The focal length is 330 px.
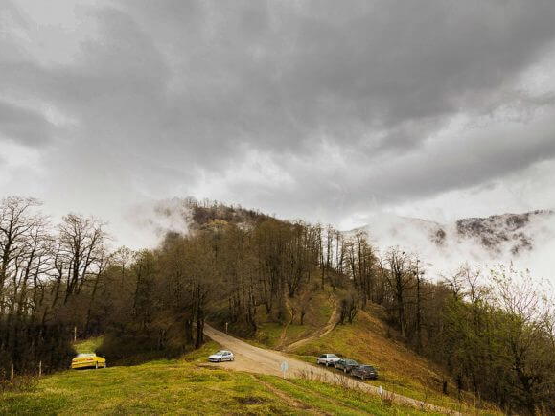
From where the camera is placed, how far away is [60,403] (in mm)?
16152

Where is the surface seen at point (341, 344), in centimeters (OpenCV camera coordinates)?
(960, 2051, 4923)

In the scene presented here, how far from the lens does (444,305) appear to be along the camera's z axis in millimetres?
51663

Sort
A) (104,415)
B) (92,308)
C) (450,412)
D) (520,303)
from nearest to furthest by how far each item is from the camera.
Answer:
(104,415), (450,412), (520,303), (92,308)

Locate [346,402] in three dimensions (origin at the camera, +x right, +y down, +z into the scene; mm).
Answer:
(4206, 11868, 20065)

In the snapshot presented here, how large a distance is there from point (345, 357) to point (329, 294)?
29.7 m

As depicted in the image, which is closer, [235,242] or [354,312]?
[354,312]

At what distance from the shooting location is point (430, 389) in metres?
37.4

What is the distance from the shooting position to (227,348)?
46.6m

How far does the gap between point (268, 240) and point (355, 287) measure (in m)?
24.1

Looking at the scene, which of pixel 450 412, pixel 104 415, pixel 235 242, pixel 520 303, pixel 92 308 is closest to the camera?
pixel 104 415

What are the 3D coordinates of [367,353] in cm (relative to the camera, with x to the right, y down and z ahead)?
(1329, 2151, 4855)

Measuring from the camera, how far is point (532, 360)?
90.0 ft

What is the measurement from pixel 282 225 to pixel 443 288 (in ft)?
110

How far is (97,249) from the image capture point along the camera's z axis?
47.6m

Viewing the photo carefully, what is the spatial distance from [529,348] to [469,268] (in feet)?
70.6

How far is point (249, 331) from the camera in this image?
5813cm

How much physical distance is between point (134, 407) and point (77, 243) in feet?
119

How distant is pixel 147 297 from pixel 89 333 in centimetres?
1214

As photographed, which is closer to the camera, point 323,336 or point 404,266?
point 323,336

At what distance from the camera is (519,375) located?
28.0 meters

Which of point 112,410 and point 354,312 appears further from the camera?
point 354,312

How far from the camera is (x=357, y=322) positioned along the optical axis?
61794mm
